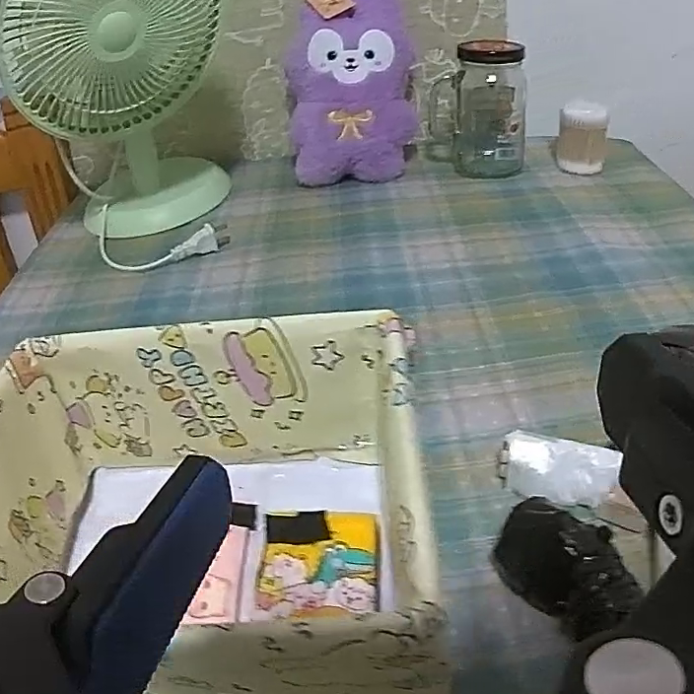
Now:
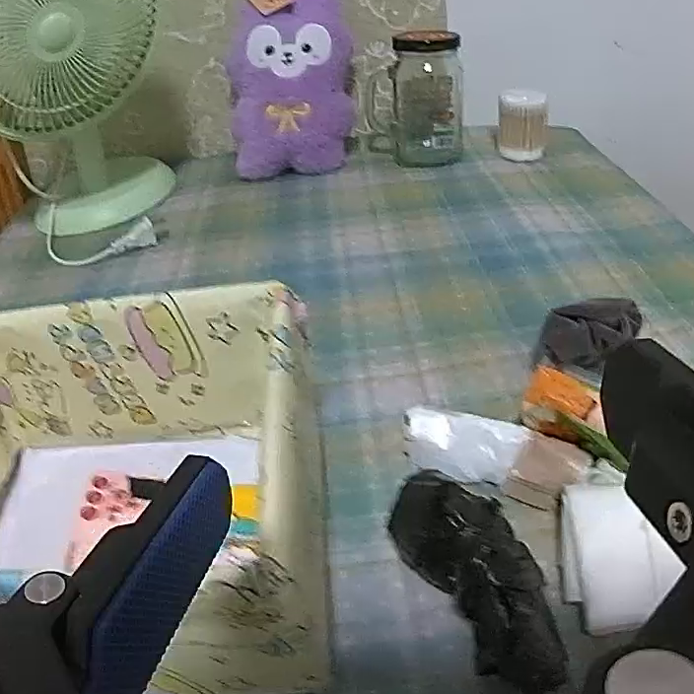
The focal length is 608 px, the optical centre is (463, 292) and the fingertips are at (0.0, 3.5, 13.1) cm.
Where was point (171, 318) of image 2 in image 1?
[273, 344]
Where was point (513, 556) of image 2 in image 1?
[624, 582]
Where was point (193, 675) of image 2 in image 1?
out of view
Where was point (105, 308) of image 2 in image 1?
[201, 332]
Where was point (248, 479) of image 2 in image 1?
[357, 508]
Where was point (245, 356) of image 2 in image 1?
[349, 382]
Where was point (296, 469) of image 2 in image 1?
[430, 507]
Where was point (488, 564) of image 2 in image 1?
[606, 591]
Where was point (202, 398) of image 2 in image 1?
[299, 423]
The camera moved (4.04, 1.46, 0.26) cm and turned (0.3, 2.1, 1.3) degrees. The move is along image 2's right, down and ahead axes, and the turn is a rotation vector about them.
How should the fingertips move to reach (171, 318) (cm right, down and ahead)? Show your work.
Same point in image 1: (273, 344)
Lens distortion: too large to triangulate
Depth: about 25.7 cm
Right of the camera: about -13.5 cm
Down from the camera: about 1.2 cm
Offset = (right, down, depth) - fingertips = (-13.5, 1.2, 25.7) - (0.0, 3.5, 13.1) = (-13.5, -2.3, 12.6) cm
Between the fingers? no
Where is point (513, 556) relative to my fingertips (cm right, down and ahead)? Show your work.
Same point in image 1: (624, 582)
Lens distortion: too large to triangulate
Depth: about 21.4 cm
Right of the camera: about 1.9 cm
Down from the camera: about 10.0 cm
Offset = (right, down, depth) - fingertips = (1.9, 10.0, 21.4) - (0.0, 3.5, 13.1) = (1.9, 6.5, 8.3) cm
Between the fingers? no
